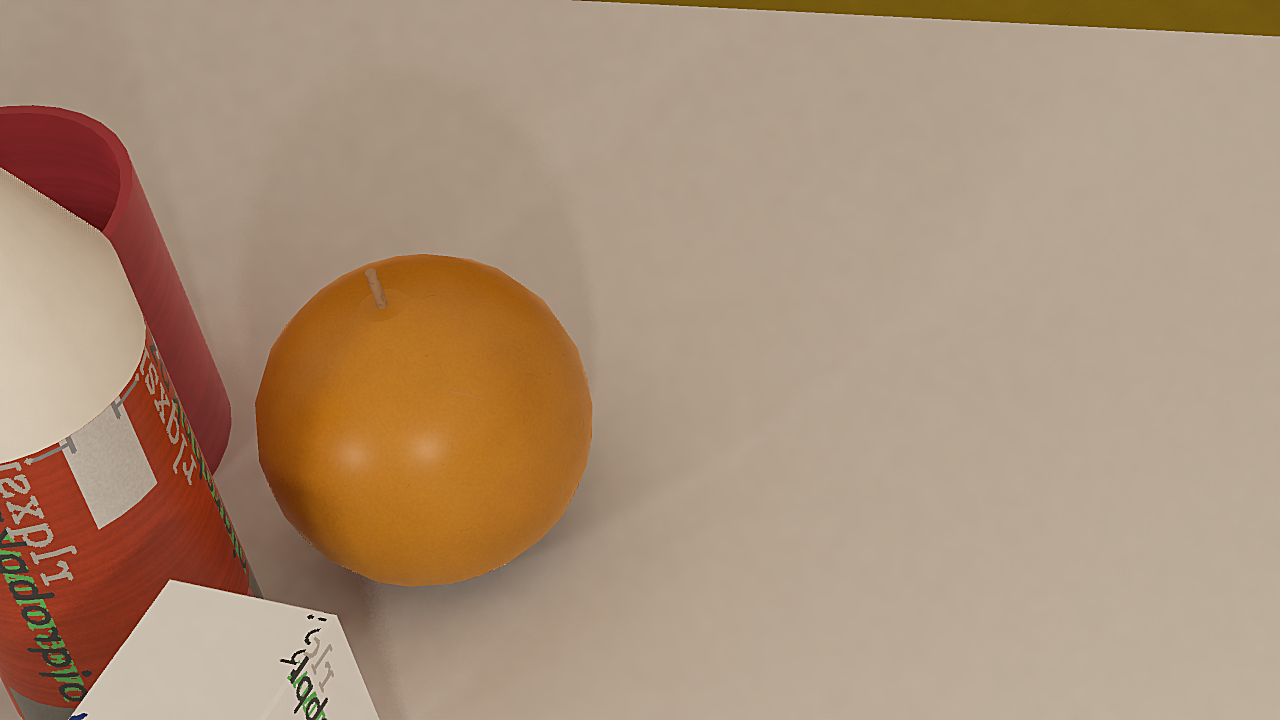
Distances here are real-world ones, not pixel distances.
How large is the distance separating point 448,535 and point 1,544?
4.02 inches

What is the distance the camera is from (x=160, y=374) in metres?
0.776

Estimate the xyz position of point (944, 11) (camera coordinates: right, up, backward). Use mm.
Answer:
(216, 248, -2538)

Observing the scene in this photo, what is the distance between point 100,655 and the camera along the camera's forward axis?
78.8cm

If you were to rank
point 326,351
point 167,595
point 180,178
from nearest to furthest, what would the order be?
1. point 167,595
2. point 326,351
3. point 180,178

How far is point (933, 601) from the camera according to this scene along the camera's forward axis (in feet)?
2.641

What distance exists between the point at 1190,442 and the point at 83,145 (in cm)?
28.2

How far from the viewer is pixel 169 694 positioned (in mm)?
712

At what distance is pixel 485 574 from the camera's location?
845 millimetres

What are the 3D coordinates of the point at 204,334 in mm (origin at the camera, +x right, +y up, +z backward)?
(-114, 7, -936)

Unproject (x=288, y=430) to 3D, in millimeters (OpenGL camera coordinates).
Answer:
(-80, -16, -809)

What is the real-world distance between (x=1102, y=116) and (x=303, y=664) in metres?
0.305

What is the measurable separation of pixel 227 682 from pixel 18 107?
23.1cm

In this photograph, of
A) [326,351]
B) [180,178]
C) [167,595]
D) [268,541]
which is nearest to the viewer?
[167,595]

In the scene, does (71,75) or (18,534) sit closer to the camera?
(18,534)

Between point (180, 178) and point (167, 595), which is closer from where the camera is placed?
point (167, 595)

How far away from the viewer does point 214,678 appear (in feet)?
2.338

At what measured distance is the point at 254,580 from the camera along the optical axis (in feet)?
2.708

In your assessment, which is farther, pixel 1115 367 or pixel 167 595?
pixel 1115 367

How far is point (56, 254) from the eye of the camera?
29.31 inches

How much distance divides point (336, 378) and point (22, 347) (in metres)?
0.088

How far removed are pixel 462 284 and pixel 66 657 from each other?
12.3cm

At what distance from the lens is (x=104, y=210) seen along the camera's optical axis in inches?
35.48
